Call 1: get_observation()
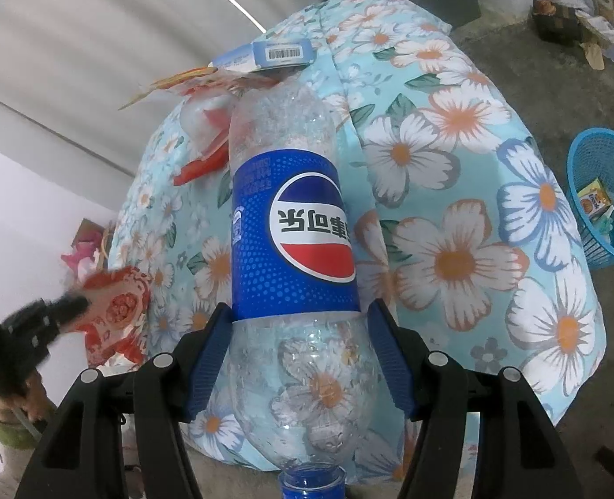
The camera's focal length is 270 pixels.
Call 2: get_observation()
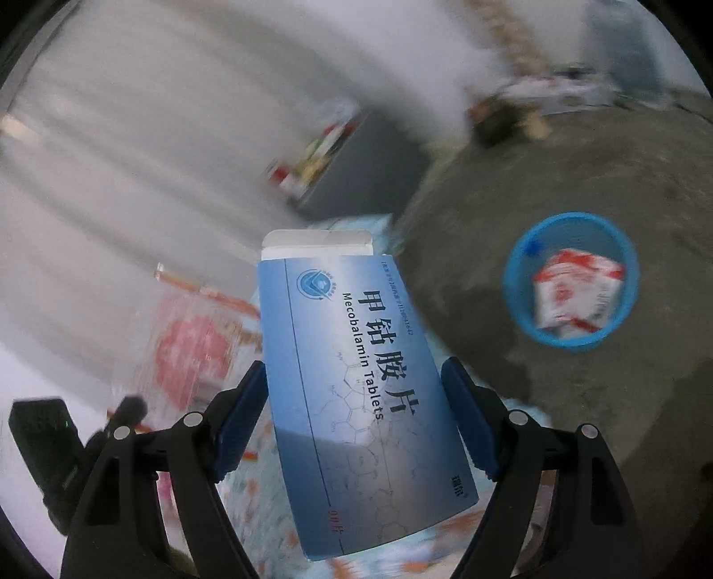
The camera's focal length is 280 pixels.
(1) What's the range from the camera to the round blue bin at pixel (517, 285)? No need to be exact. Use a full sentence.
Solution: The range from the camera to the round blue bin at pixel (517, 285) is 46 cm.
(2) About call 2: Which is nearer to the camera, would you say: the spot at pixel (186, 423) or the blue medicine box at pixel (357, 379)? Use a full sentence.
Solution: Weighing the spot at pixel (186, 423) against the blue medicine box at pixel (357, 379) for camera distance, the nearer is the spot at pixel (186, 423).
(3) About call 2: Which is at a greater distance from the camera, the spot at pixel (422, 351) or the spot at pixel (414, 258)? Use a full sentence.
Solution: Between the spot at pixel (422, 351) and the spot at pixel (414, 258), the greater distance from the camera belongs to the spot at pixel (414, 258).
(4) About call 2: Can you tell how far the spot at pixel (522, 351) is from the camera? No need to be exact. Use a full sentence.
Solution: As far as I can tell, the spot at pixel (522, 351) is 57 cm from the camera.
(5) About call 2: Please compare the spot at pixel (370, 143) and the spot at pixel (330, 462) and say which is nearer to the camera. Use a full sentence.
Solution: Of the spot at pixel (370, 143) and the spot at pixel (330, 462), the one in front from the camera's view is the spot at pixel (330, 462).
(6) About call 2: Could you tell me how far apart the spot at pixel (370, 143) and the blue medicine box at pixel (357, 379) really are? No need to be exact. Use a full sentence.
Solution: Taking depth into account, the spot at pixel (370, 143) and the blue medicine box at pixel (357, 379) are 112 cm apart.
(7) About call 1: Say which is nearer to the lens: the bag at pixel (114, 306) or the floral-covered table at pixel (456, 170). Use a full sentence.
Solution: Of the bag at pixel (114, 306) and the floral-covered table at pixel (456, 170), the lower depth value goes to the floral-covered table.
